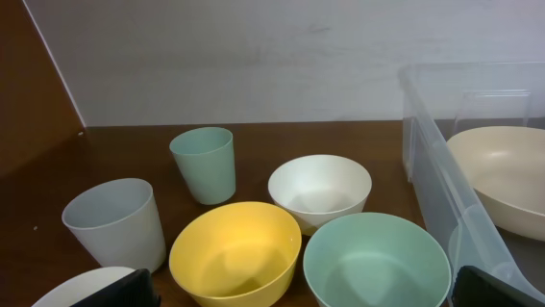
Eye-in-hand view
Straight-line distance from the fingertips of the gripper to the cream bowl at pixel 538,183: greater than 700 mm? (yes/no)
No
Without moving the mint bowl at pixel 377,274, would the gripper need to be moved left to get in line with it? (yes/no)
No
which way from the yellow bowl at pixel 235,254 are the jaws in the image, right or left?
Right
